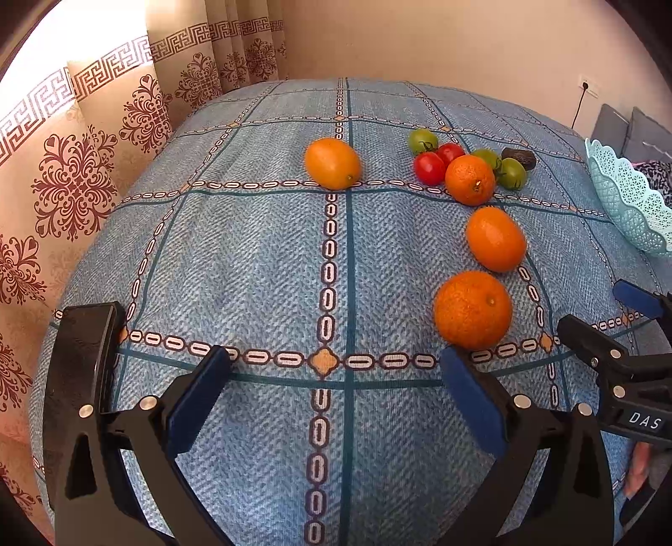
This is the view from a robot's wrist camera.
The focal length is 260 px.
whats closer to the camera the smaller oval orange fruit located at (332,163) or the point at (272,449)
The point at (272,449), I think.
I'm trying to tell which is farther from the camera, the point at (173,204) or the point at (152,388).
My answer is the point at (173,204).
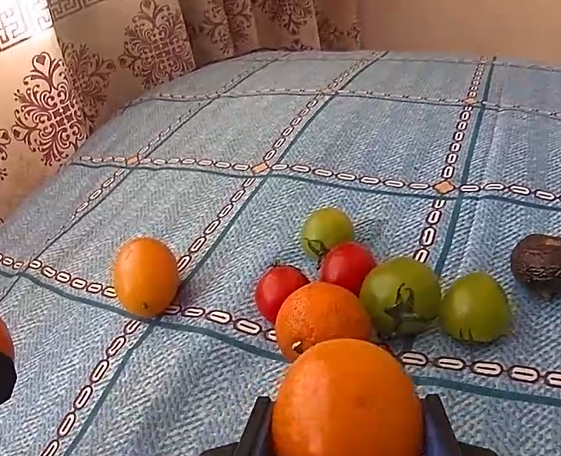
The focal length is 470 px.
whats closer to the camera the point at (159,256) or the blue checked bedspread located at (545,435)
The blue checked bedspread located at (545,435), I think.
I'm trying to tell which is farther from the camera, the point at (415,96) or the point at (502,272).
My answer is the point at (415,96).
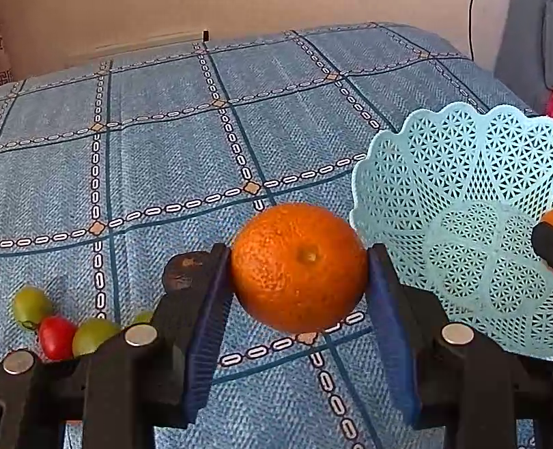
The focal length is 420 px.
whats closer to the camera the point at (500,249) or the point at (346,192)
The point at (500,249), I think.
I'm trying to tell which is farther from the camera, the blue checked bedspread located at (138,155) or the point at (414,359).
My answer is the blue checked bedspread located at (138,155).
